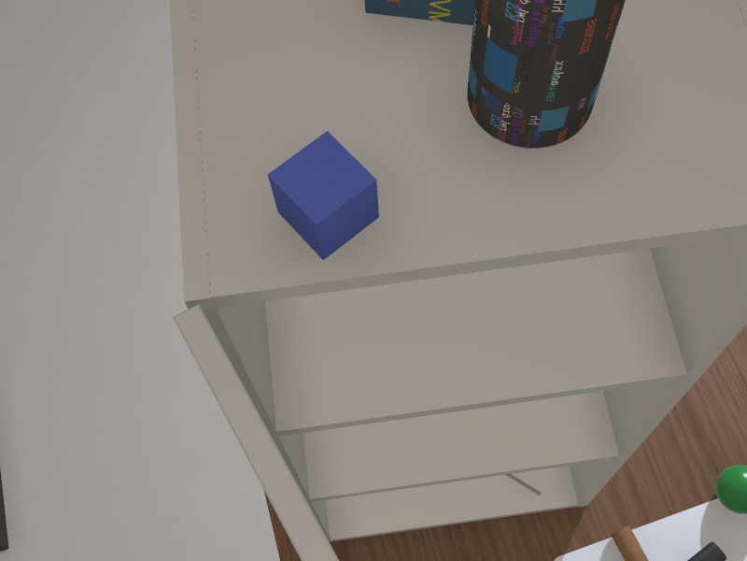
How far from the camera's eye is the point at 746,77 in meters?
0.486

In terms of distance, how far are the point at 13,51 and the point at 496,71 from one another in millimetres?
2071

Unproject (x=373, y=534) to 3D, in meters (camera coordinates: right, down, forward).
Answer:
(-0.001, 0.306, 1.098)

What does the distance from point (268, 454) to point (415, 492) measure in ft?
2.415

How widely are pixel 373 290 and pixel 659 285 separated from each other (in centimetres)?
21.9

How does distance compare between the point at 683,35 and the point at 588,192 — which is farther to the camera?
the point at 683,35

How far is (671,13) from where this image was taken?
0.505 m

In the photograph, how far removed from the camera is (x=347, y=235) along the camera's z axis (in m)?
0.448

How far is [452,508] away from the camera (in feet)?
3.629

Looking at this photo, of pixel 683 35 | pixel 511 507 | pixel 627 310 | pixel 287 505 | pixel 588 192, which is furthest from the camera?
pixel 511 507

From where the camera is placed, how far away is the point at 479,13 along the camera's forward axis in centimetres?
41.2

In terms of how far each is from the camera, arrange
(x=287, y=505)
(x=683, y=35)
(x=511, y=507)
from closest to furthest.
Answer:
(x=287, y=505), (x=683, y=35), (x=511, y=507)

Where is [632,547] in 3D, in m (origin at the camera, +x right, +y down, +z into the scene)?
(0.303, 0.312, 1.066)

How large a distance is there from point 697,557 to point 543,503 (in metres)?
0.185

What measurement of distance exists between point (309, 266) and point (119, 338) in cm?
152.9

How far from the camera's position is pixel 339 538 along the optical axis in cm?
109.6

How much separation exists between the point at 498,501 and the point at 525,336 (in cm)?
48.1

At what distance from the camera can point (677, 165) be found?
0.464m

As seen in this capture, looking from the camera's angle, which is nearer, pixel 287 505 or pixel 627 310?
pixel 287 505

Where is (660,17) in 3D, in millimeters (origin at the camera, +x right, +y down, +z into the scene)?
(159, -146, 505)

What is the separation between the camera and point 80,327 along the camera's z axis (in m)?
1.902

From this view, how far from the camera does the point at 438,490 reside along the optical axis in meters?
1.116

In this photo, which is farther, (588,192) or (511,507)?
(511,507)
